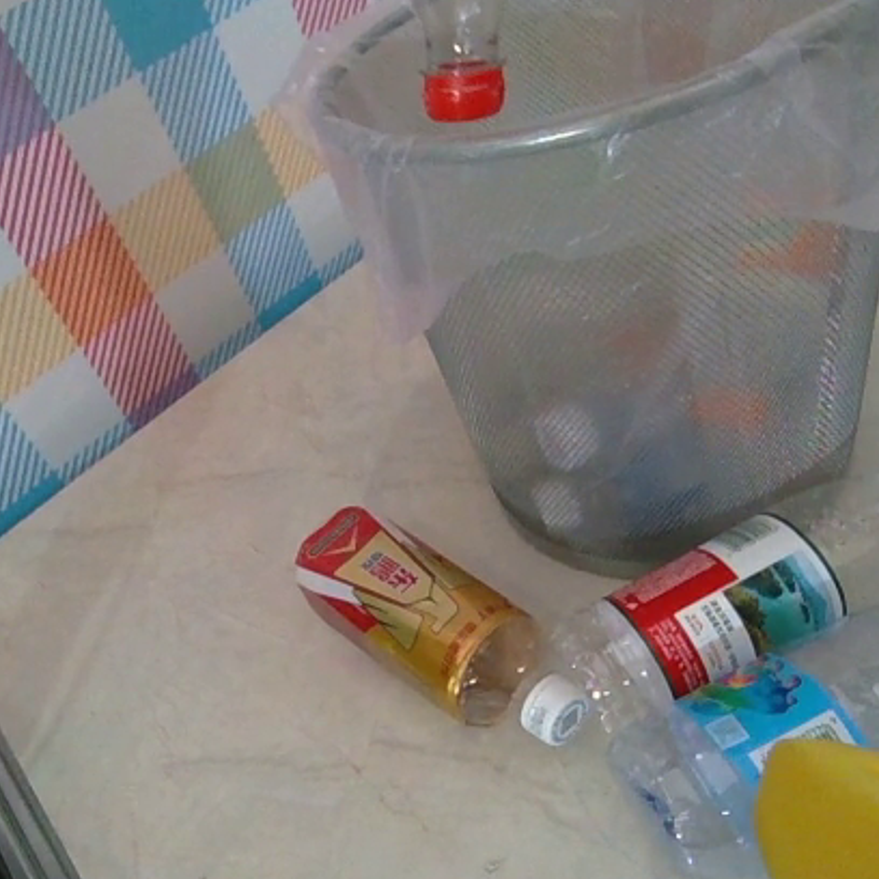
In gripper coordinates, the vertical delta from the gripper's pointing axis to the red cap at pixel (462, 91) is 6 cm up.
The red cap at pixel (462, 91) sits 31 cm from the camera.
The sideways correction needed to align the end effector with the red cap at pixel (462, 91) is 5 cm to the right.
